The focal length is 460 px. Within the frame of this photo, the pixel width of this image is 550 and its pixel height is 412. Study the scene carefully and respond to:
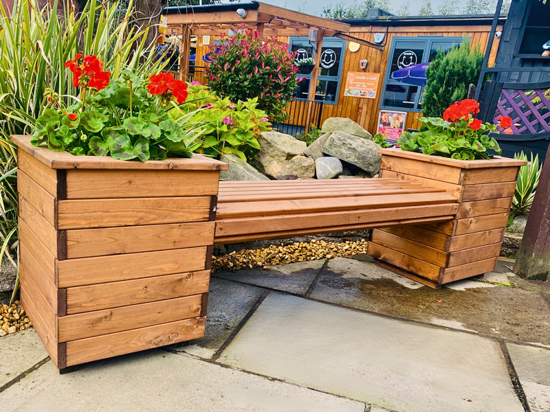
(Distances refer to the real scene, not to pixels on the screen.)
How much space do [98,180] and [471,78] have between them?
811cm

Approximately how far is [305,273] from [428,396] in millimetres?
1442

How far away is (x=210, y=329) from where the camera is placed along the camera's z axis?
2.26m

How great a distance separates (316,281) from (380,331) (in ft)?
2.39

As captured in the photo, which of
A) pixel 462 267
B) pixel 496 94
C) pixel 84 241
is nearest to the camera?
pixel 84 241

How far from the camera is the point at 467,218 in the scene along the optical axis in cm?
311

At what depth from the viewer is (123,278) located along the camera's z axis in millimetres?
1769

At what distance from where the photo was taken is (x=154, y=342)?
6.32 ft

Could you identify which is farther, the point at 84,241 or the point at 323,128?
the point at 323,128

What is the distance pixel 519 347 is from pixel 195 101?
9.87 feet

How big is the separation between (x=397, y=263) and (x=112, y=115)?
2327 mm

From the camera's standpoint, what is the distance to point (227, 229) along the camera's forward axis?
2006 mm

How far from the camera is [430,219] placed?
2.88m

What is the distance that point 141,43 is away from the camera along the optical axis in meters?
2.53

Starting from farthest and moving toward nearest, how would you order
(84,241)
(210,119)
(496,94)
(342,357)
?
1. (496,94)
2. (210,119)
3. (342,357)
4. (84,241)

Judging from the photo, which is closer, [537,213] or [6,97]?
[6,97]

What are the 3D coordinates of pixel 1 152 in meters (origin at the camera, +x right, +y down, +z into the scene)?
(-1.34, -0.26, 2.24)

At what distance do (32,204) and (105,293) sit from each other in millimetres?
497

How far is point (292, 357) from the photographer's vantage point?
6.78 ft

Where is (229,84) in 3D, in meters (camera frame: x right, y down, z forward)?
(-0.57, -1.52, 5.69)

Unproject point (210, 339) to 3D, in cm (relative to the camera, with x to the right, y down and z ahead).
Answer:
(-31, 63, 216)

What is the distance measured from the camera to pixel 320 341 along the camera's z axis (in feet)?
7.37

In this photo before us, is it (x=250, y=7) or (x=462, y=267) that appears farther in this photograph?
(x=250, y=7)
